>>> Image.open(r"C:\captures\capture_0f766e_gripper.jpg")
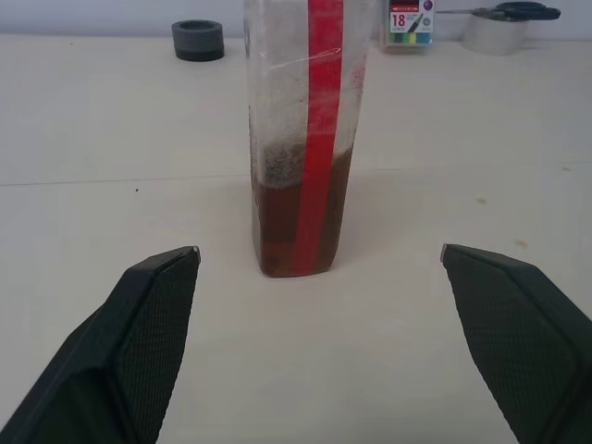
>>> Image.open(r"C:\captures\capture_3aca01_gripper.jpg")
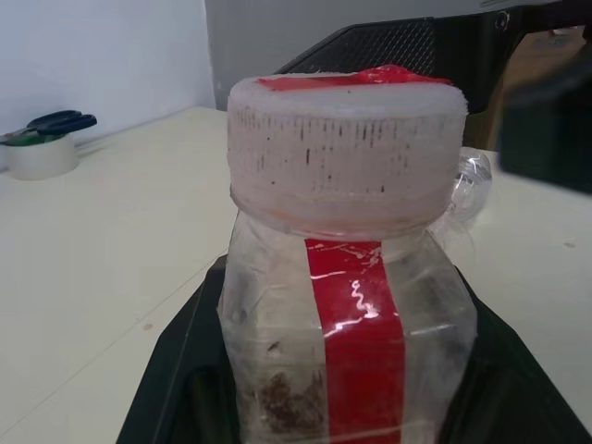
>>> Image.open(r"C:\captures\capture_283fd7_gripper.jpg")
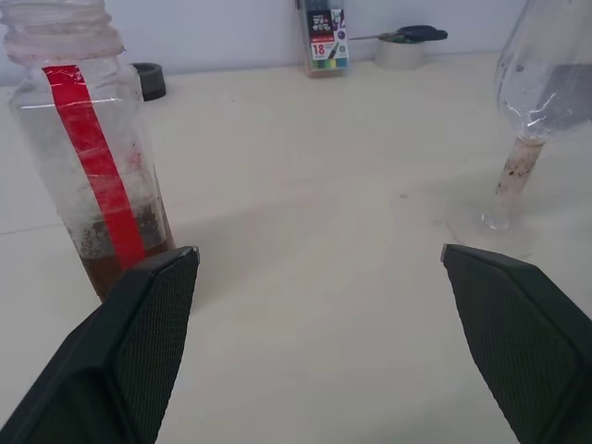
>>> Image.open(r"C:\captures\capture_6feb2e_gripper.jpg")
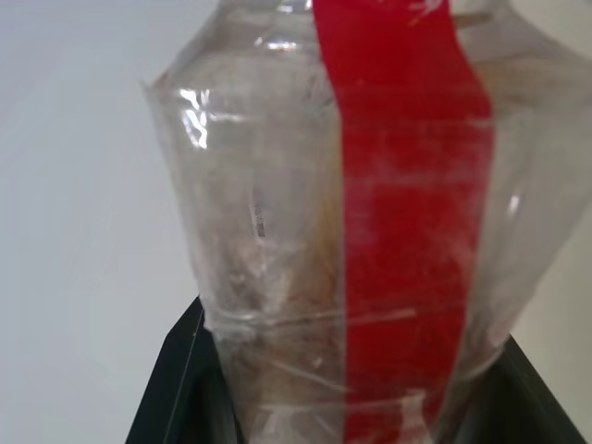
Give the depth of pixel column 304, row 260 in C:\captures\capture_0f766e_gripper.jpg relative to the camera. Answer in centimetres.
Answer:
Around 18.8 cm.
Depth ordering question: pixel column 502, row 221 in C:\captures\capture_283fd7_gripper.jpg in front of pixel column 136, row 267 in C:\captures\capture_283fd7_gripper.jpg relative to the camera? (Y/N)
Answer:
N.
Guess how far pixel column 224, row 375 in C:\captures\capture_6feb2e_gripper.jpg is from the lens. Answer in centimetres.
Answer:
Around 6.8 cm.
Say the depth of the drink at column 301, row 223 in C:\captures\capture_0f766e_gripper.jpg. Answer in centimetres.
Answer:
Around 17.4 cm.
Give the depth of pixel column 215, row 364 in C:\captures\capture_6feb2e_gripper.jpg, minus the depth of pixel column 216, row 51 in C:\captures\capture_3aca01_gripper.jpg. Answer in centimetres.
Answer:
-73.5 cm.
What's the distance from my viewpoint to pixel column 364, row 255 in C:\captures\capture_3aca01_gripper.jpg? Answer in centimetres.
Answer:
Around 6.1 cm.
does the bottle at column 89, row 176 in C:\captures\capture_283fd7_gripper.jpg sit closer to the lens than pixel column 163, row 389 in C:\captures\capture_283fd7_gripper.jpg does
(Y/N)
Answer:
N.
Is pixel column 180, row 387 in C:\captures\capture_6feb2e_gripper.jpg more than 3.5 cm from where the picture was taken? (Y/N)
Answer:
Y.
